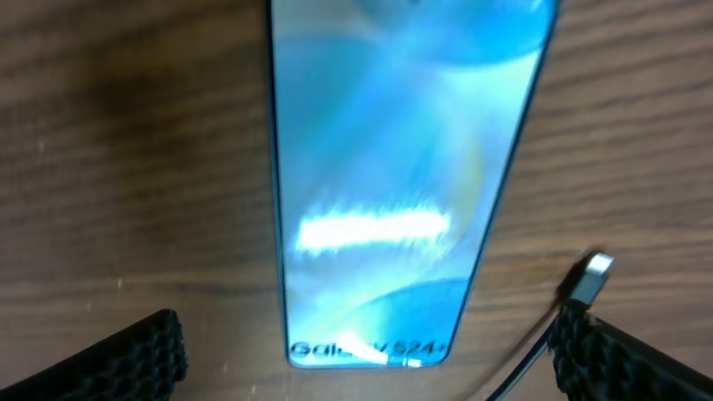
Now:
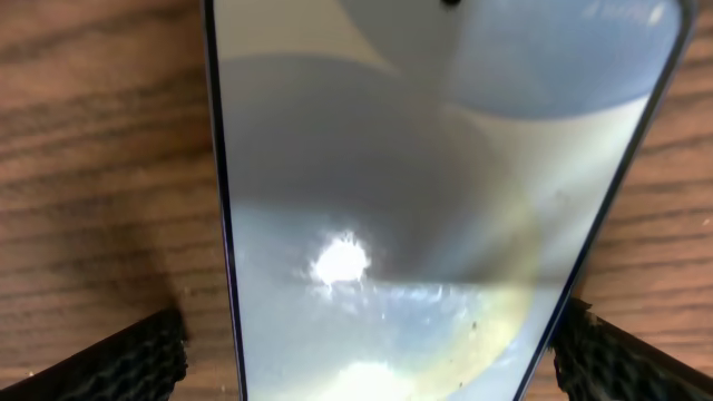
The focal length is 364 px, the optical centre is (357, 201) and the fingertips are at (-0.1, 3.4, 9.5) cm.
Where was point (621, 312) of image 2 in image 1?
[533, 222]
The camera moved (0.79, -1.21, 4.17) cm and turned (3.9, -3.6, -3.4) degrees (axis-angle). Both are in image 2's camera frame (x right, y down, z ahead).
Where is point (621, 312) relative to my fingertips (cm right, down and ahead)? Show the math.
In image 1: (533, 222)
Lens distortion: small
With the camera's turn undone = (533, 222) rotated by (-3.9, 3.6, 3.4) degrees = (561, 260)
Disparity in x = 561 − 621 = -60 px
Pixels from centre = 561 − 357 = 204 px
Depth = (focal length × move right − pixels from centre × move ahead) / disparity = (364 × 0.79 − 204 × 4.17) / (-60) = (287.56 − 850.68) / (-60) = -563.12 / (-60) = 9.4 cm
Right of the camera = (x − centre x) × depth / focal length = (621 − 357) × 9.4 / 364 = 6.8 cm
Down from the camera = (y − centre y) × depth / focal length = (312 − 201) × 9.4 / 364 = 2.9 cm
Offset = (right, down, depth) − fingertips = (6.8, 2.9, 9.4) − (-0.1, 3.4, 9.5) = (6.9, -0.5, -0.1) cm
If I closed now, would that point be between the fingertips? no
